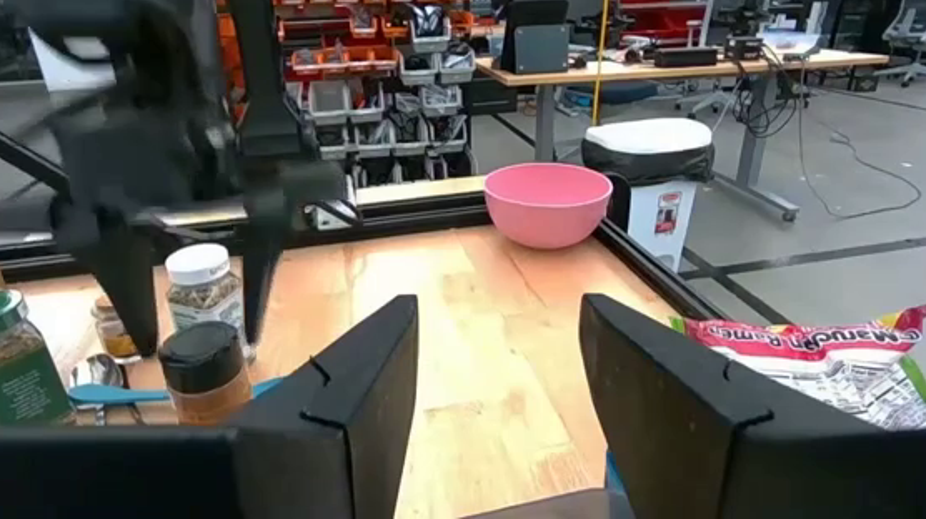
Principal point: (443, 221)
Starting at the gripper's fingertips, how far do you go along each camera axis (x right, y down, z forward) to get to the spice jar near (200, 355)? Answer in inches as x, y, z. (-5.9, 2.2, 7.6)
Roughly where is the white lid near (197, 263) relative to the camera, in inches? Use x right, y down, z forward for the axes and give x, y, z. (-7.4, 1.2, 16.0)
